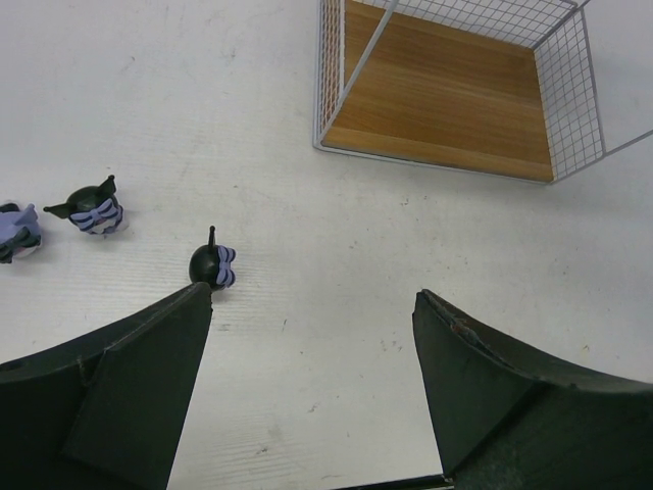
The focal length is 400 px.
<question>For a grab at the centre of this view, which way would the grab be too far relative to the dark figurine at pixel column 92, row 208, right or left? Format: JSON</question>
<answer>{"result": "right"}</answer>
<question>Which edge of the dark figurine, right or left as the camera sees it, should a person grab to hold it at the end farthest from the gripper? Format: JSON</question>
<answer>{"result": "left"}</answer>
